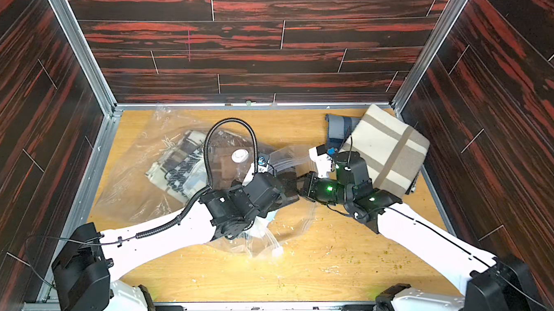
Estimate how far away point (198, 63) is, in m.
1.079
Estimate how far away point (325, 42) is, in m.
1.018
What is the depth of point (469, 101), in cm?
87.1
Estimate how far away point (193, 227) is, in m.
0.504
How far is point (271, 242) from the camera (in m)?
0.755
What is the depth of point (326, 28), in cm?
97.8
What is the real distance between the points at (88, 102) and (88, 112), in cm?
5.0
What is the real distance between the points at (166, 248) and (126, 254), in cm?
6.6
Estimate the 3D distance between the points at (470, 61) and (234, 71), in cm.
73.5
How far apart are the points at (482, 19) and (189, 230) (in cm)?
94.9
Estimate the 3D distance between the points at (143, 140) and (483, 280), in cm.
99.9
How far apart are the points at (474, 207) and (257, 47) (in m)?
0.811
